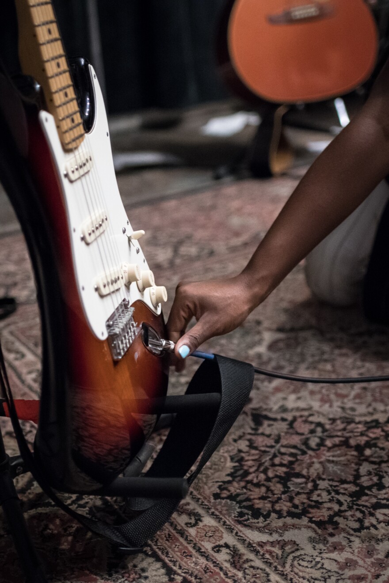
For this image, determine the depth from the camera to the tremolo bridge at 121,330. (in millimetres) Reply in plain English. The tremolo bridge at 121,330 is at a depth of 901 millimetres.
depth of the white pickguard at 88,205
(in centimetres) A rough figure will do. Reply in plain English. The white pickguard at 88,205 is at a depth of 89 centimetres.
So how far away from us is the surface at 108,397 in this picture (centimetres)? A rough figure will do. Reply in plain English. The depth of the surface at 108,397 is 89 centimetres.
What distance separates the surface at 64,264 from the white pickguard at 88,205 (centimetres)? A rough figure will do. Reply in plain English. As the crow flies, the surface at 64,264 to the white pickguard at 88,205 is 8 centimetres.
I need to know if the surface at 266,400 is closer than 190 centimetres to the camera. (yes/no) Yes
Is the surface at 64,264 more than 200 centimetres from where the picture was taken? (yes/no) No
